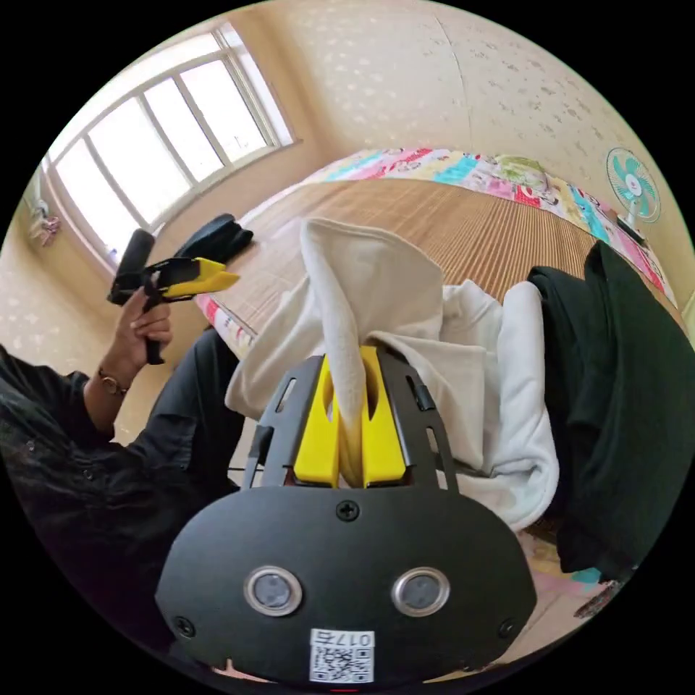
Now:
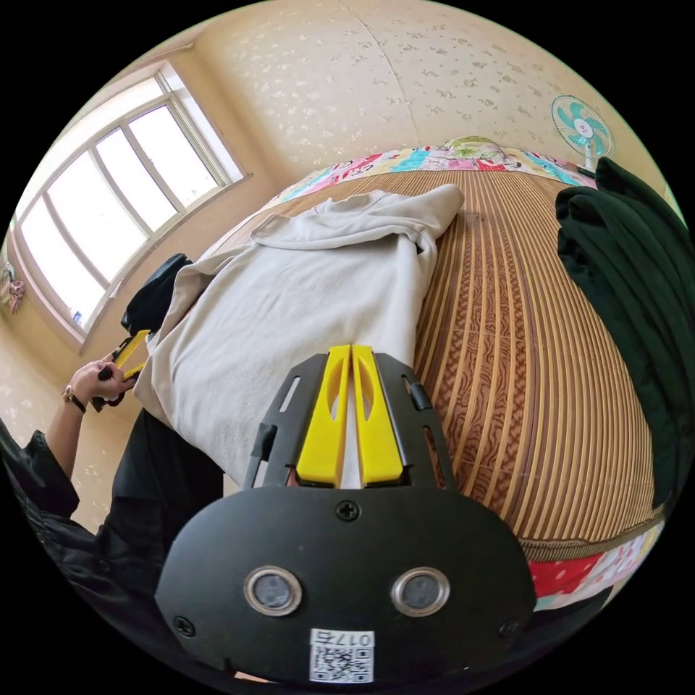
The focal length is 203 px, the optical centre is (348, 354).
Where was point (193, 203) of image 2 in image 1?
[240, 160]
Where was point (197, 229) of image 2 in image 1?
[241, 186]
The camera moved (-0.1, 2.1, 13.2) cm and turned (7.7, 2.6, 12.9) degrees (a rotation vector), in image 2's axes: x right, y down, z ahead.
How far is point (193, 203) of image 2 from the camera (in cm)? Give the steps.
Match in image 1: (240, 160)
Lens distortion: too large to triangulate
Depth by eye ≈ 114.3 cm
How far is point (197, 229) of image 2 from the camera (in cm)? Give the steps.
Match in image 1: (241, 186)
Lens distortion: too large to triangulate
Depth by eye ≈ 115.8 cm
